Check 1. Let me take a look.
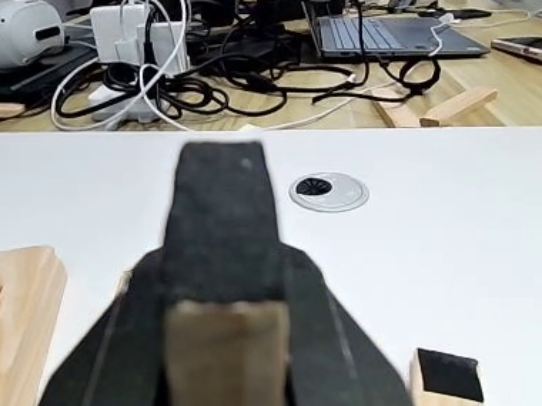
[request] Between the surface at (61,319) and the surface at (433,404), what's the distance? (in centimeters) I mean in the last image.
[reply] 18.1 cm
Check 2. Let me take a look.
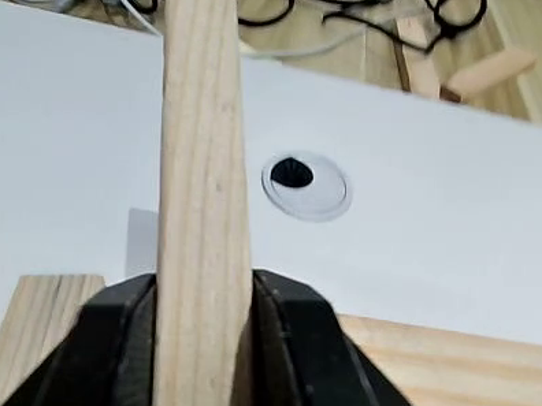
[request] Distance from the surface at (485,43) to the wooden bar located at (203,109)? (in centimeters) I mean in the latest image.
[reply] 44.7 cm
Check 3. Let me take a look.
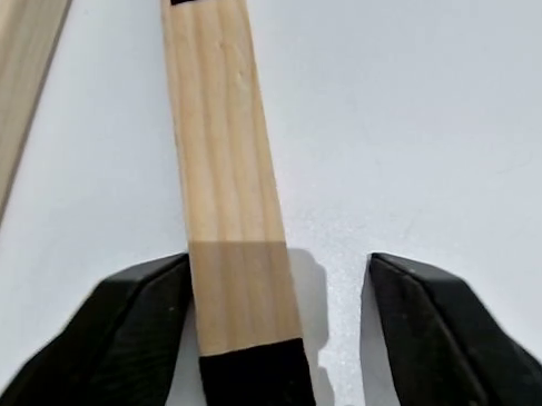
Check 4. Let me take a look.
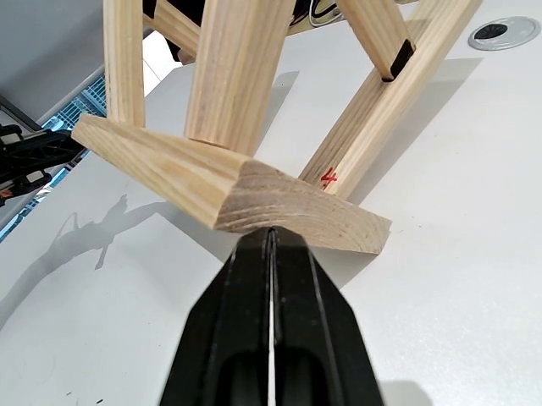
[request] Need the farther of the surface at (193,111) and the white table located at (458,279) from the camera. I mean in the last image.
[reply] the white table located at (458,279)
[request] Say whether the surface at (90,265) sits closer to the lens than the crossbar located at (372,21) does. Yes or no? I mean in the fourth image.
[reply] no
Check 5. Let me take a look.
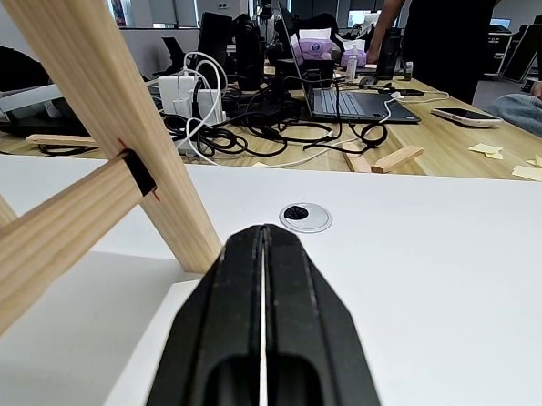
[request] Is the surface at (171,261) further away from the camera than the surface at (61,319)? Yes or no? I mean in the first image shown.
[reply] no
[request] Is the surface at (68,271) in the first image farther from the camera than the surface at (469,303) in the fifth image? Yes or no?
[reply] yes
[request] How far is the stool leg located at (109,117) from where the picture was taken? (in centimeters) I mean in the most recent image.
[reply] 13.9 cm
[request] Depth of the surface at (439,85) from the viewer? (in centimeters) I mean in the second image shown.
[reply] 39.1 cm
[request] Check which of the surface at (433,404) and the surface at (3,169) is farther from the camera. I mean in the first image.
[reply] the surface at (3,169)
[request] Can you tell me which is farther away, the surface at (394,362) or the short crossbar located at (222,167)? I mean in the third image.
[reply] the short crossbar located at (222,167)
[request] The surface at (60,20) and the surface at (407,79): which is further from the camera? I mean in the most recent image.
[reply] the surface at (407,79)
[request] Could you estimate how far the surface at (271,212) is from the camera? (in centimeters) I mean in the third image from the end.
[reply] 9.5 cm
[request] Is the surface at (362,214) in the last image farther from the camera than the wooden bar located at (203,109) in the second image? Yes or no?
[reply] yes
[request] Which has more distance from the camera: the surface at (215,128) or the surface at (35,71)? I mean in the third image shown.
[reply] the surface at (35,71)
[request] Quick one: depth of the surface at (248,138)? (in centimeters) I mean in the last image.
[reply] 55.0 cm
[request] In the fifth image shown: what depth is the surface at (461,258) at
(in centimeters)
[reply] 25.2 cm
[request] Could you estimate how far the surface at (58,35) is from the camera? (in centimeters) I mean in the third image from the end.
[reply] 13.8 cm
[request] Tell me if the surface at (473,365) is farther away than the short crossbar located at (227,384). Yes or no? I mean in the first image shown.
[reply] yes
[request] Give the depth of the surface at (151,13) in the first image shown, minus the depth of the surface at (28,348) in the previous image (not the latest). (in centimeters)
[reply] 23.8 cm
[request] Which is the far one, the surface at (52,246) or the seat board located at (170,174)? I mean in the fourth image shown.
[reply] the surface at (52,246)
